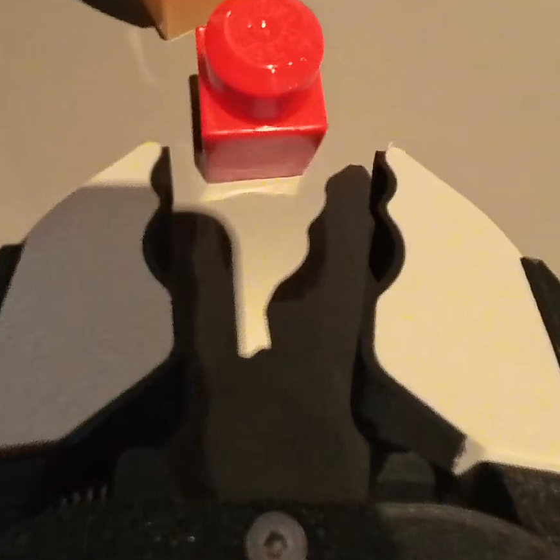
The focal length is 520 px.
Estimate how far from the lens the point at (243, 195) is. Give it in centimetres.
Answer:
Roughly 15.8 centimetres from the viewpoint.
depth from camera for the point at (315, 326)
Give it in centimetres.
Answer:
It's about 15.7 centimetres away.
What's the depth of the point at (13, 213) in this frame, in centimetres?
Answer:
15.1 centimetres.
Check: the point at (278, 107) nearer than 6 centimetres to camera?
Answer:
no
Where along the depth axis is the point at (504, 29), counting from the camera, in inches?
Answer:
Depth: 6.8 inches.
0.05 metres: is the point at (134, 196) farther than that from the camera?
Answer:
yes
